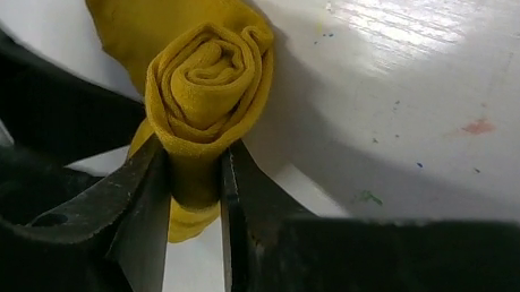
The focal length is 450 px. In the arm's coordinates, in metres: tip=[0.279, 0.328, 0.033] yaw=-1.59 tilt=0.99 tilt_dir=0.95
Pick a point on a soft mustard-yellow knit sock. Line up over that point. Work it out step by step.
Soft mustard-yellow knit sock: at (202, 79)
Going straight down, the gripper lands at: (246, 120)
Error right in the image: about 0.011 m, ignoring height (the point only appears left of the landing spot because of the viewpoint)
Error up in the image: about 0.025 m
Image right, in the arm's axes = (cos(yaw), sin(yaw)) = (cos(-1.59), sin(-1.59)) = (-0.019, -1.000)
Image up, in the arm's axes = (-sin(yaw), cos(yaw)) = (1.000, -0.019)
Move = error right * image right + error up * image up = 0.011 * (-0.019, -1.000) + 0.025 * (1.000, -0.019) = (0.025, -0.011) m
Target = tip + move = (0.279, 0.328) + (0.025, -0.011) = (0.304, 0.317) m
Distance to move = sqrt(0.025^2 + (-0.011)^2) = 0.027 m
Lined up before moving (within 0.02 m)? 0.027 >= 0.02, so no
